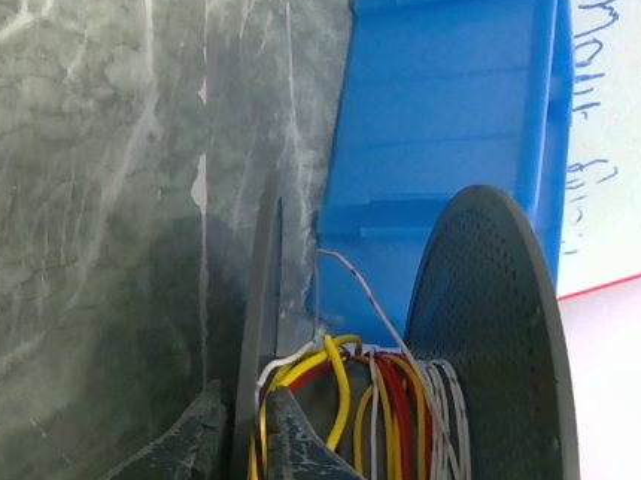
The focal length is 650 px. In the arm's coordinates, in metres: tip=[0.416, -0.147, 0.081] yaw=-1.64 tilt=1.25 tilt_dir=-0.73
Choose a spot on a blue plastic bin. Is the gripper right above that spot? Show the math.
Blue plastic bin: pixel (456, 99)
Going straight down, the gripper lands at: (24, 373)
Offset right in the picture: about 0.205 m
Offset up in the picture: about 0.122 m
Picture right, in the arm's axes = (cos(yaw), sin(yaw)) = (cos(-1.64), sin(-1.64)) = (-0.069, -0.998)
Picture up, in the arm's axes = (-sin(yaw), cos(yaw)) = (0.998, -0.069)
Move = offset right * picture right + offset up * picture up = 0.205 * (-0.069, -0.998) + 0.122 * (0.998, -0.069) = (0.108, -0.213) m
Goal = tip + move = (0.416, -0.147) + (0.108, -0.213) = (0.524, -0.360) m
Distance to move = sqrt(0.108^2 + (-0.213)^2) = 0.239 m
Lined up (within 0.02 m)? 0.239 >= 0.02, so no
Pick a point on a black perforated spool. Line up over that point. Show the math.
Black perforated spool: pixel (482, 324)
Going straight down, the gripper lands at: (24, 373)
Offset right in the picture: about 0.057 m
Offset up in the picture: about 0.016 m
Picture right, in the arm's axes = (cos(yaw), sin(yaw)) = (cos(-1.64), sin(-1.64)) = (-0.069, -0.998)
Picture up, in the arm's axes = (-sin(yaw), cos(yaw)) = (0.998, -0.069)
Move = offset right * picture right + offset up * picture up = 0.057 * (-0.069, -0.998) + 0.016 * (0.998, -0.069) = (0.012, -0.058) m
Goal = tip + move = (0.416, -0.147) + (0.012, -0.058) = (0.428, -0.205) m
Distance to move = sqrt(0.012^2 + (-0.058)^2) = 0.059 m
Already lined up (within 0.02 m)? 0.059 >= 0.02, so no
